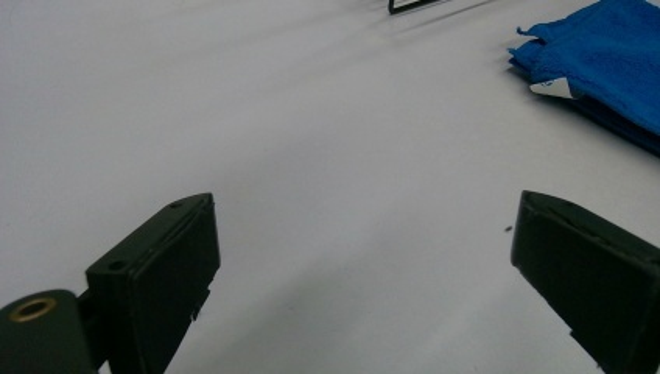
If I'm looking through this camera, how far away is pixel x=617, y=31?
0.25 m.

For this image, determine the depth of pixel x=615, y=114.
0.21 m.

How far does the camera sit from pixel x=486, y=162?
0.19 m.

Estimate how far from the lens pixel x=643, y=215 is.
0.17 m.

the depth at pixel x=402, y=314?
0.14 m.

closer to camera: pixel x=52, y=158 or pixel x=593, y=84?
Pixel x=52, y=158.

